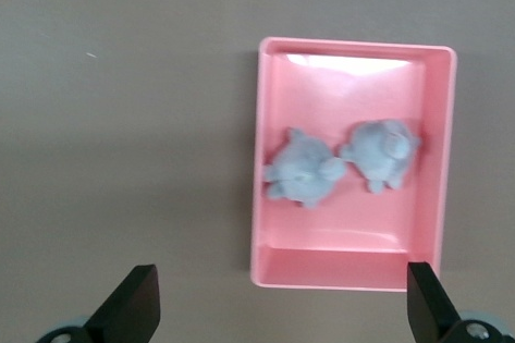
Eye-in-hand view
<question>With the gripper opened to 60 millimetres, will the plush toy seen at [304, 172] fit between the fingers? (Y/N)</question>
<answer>N</answer>
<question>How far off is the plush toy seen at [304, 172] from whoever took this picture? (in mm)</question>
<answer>Approximately 559 millimetres.</answer>
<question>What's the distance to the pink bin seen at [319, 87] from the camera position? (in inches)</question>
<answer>The depth is 24 inches.</answer>
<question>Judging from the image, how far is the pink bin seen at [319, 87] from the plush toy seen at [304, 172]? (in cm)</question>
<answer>It comes to 13 centimetres.</answer>
